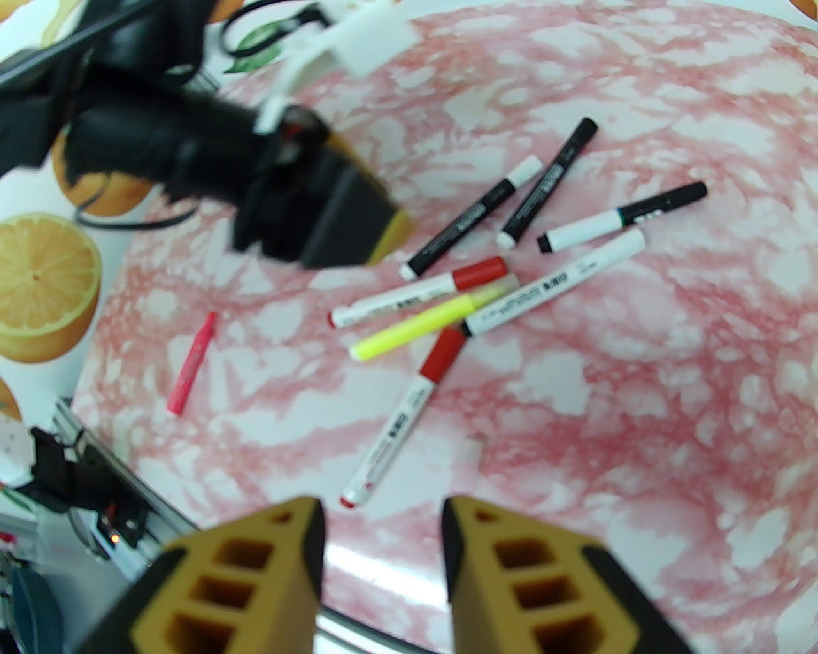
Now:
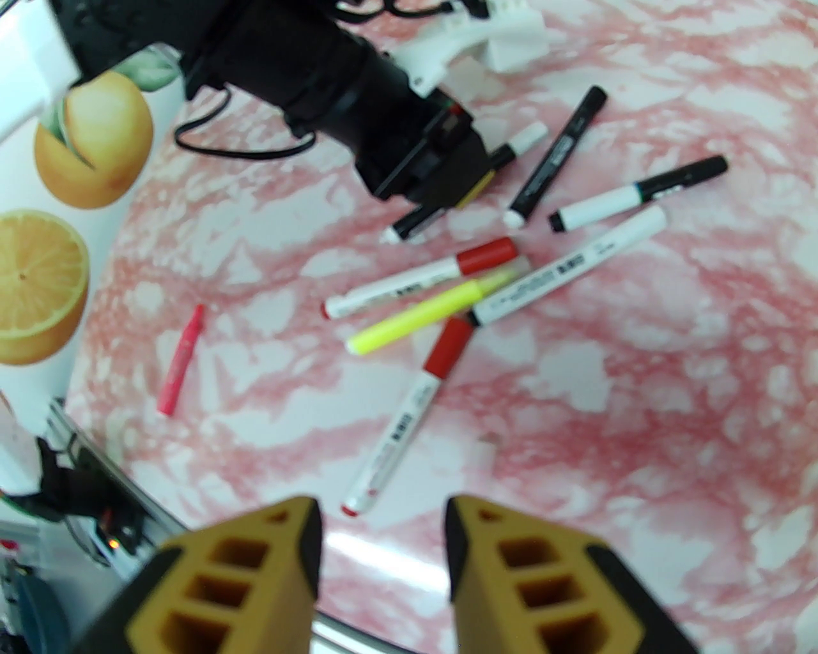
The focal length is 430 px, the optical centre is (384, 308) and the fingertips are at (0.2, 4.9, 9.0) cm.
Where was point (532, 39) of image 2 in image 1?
[530, 72]
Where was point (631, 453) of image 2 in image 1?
[608, 453]
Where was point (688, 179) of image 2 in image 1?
[668, 204]
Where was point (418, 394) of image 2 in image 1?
[414, 396]
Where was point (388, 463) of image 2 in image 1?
[384, 458]
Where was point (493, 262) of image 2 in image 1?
[485, 279]
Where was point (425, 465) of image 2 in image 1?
[418, 461]
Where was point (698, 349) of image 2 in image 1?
[673, 359]
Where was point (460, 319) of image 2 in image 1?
[454, 330]
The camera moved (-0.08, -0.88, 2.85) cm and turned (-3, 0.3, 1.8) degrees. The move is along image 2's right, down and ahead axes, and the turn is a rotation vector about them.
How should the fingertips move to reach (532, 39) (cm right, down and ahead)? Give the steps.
In image 1: (530, 72)
Lens distortion: too large to triangulate
Estimated depth ~ 19.6 cm
Right of the camera ~ 8.5 cm
Down from the camera ~ -15.4 cm
From the fingertips = (right, down, depth) - fingertips = (8.5, -15.4, 19.6) - (0.2, 4.9, 9.0) = (8.3, -20.3, 10.6) cm
Is that point where the fingertips would close? no
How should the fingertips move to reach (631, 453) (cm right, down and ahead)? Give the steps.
In image 1: (608, 453)
Lens distortion: too large to triangulate
Estimated depth ~ 19.5 cm
Right of the camera ~ 13.7 cm
Down from the camera ~ 8.0 cm
From the fingertips = (right, down, depth) - fingertips = (13.7, 8.0, 19.5) - (0.2, 4.9, 9.0) = (13.5, 3.1, 10.5) cm
Is that point where the fingertips would close? no
